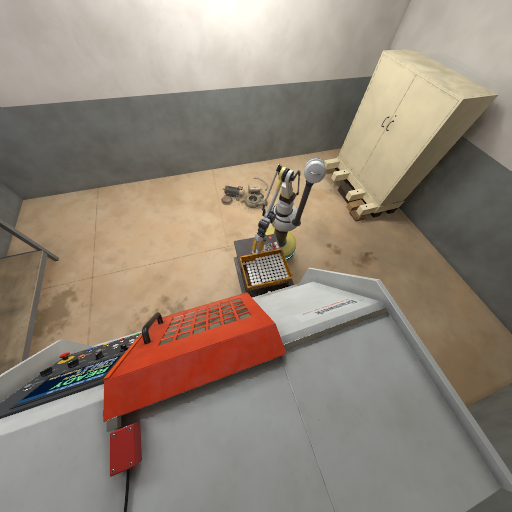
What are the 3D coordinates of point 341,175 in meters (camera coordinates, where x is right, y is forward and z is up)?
(1.391, 3.400, 1.309)

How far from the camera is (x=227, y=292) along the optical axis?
8.224ft

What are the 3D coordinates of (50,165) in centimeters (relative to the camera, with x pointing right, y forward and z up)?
(-275.4, 280.2, 121.3)

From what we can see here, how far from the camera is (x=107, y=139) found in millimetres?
2762

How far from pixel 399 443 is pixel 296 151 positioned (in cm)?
410.9

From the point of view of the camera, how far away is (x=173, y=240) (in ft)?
9.325

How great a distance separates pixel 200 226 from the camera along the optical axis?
2.988m

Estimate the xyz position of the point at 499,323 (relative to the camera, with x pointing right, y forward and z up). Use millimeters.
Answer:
(2903, 2492, -805)

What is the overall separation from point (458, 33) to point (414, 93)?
2.612 feet

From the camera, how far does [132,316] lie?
230.7cm

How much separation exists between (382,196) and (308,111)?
69.98 inches

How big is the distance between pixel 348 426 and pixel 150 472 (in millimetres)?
613

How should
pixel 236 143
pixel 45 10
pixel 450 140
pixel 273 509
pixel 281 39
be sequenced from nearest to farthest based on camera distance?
1. pixel 273 509
2. pixel 45 10
3. pixel 450 140
4. pixel 281 39
5. pixel 236 143

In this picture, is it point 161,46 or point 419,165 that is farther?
point 419,165

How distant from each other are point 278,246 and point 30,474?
72.78 inches

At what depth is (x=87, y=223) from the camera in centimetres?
290.9

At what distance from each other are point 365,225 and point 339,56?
2318 millimetres

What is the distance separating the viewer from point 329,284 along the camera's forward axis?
1.294 metres

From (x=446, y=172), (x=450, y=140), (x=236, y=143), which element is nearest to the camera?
(x=450, y=140)

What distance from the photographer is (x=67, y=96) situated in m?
2.304

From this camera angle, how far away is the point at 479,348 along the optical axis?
2.332 meters

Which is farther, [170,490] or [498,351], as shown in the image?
[498,351]

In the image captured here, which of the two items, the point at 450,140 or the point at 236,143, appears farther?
the point at 236,143
